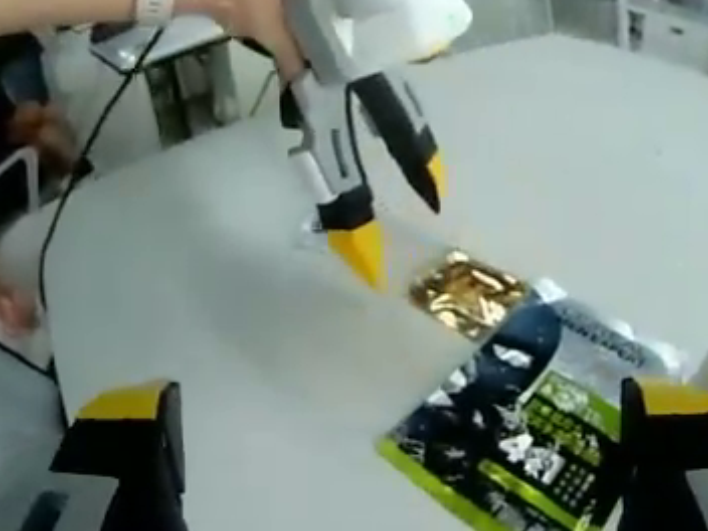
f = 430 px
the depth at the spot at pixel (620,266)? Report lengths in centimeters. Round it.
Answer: 28 centimeters
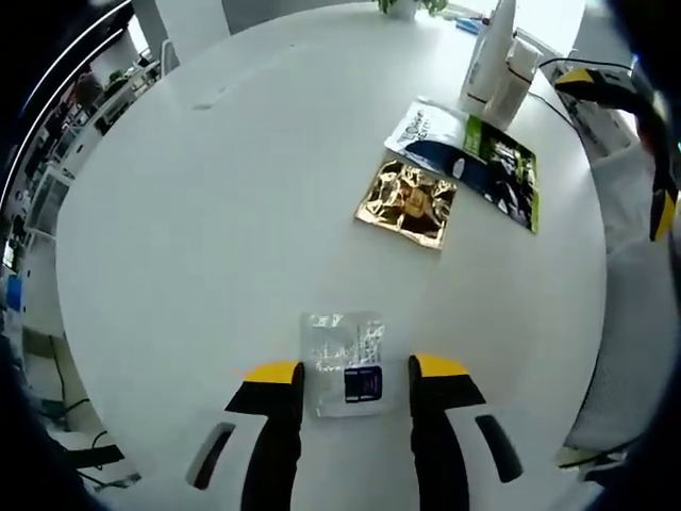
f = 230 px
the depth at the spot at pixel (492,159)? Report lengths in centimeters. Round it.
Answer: 17 centimeters
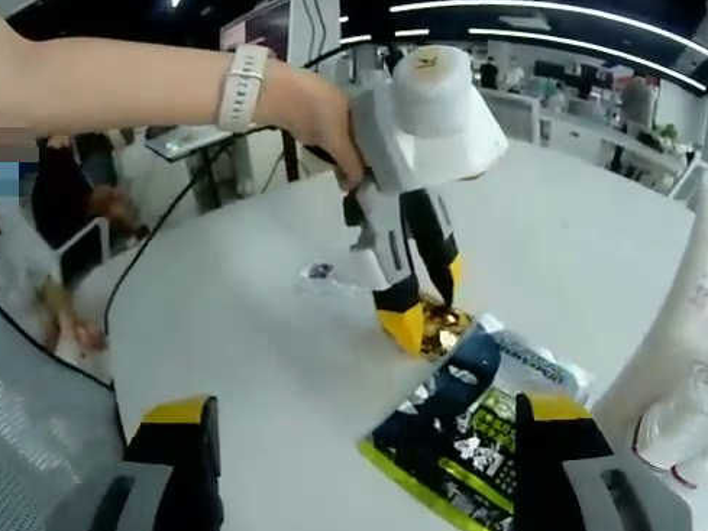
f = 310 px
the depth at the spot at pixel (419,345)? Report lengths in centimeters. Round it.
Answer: 22 centimeters
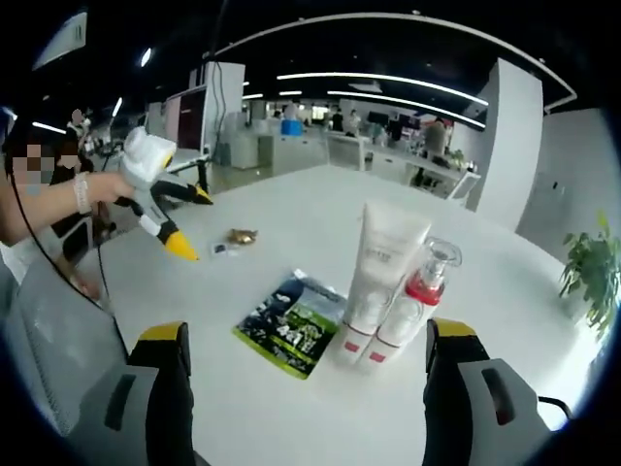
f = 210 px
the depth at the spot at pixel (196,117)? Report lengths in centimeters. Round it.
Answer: 52 centimeters
